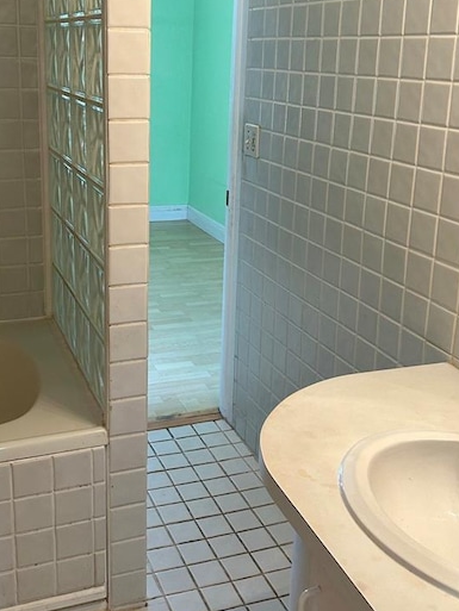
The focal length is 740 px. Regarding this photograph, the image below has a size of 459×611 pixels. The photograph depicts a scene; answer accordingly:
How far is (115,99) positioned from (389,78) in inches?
25.6

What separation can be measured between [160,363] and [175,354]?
0.41 feet

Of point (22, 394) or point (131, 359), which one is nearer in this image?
point (131, 359)

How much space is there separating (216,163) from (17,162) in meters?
3.06

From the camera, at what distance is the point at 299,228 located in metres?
2.20

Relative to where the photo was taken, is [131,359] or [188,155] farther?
[188,155]

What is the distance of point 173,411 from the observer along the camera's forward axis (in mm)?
2977

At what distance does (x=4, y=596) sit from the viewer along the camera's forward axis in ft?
6.13

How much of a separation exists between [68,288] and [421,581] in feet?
4.84

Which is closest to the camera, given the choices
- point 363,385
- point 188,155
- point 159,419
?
point 363,385

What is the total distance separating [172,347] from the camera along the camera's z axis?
354 centimetres

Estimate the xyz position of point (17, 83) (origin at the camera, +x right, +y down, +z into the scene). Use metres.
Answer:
(-0.68, -0.71, 2.26)

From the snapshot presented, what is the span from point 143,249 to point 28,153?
33.8 inches

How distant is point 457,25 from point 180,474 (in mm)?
1704

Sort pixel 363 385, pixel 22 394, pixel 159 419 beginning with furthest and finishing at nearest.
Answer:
pixel 159 419, pixel 22 394, pixel 363 385

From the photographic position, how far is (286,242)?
2.29 meters

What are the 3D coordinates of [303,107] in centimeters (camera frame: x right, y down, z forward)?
(21, -57, 210)

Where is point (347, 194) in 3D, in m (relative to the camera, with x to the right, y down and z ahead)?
(0.31, -0.29, 1.92)

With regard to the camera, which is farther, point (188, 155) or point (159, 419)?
point (188, 155)

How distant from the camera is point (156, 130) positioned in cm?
565

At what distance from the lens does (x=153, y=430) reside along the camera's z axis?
9.35ft

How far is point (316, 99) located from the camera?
6.66ft

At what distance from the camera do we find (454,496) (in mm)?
1324
